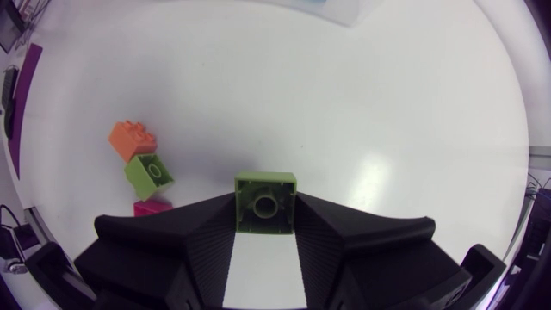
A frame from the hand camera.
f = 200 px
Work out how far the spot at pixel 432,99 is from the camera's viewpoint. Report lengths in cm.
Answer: About 15.1 centimeters.
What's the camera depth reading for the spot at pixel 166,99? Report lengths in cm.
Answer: About 15.4 centimeters.
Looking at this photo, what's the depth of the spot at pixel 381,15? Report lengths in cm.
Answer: About 15.2 centimeters.
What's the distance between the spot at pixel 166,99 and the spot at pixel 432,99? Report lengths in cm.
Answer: About 26.7 centimeters.
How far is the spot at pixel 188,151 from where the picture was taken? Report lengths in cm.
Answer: About 15.3 centimeters.
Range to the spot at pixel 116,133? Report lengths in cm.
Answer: About 12.3 centimeters.
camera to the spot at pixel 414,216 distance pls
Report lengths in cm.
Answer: About 15.0 centimeters.
